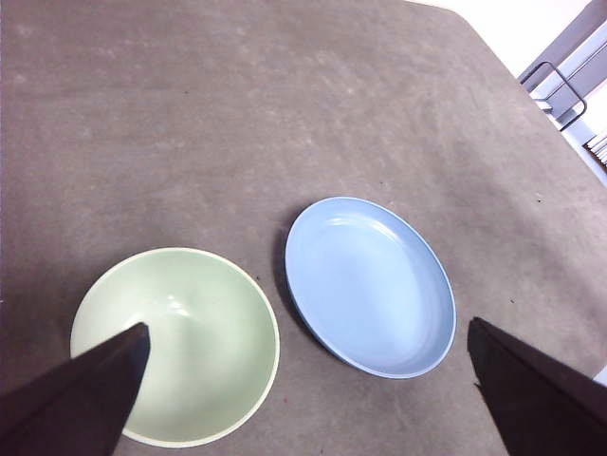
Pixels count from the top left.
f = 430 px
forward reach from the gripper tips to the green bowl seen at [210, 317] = 0.21 m
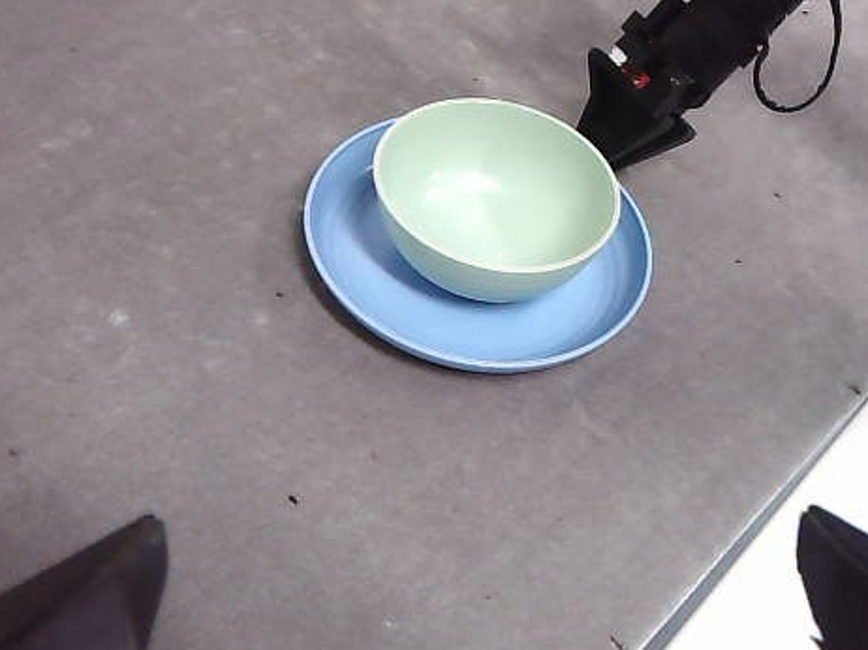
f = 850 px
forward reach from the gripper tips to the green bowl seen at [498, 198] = 0.41 m
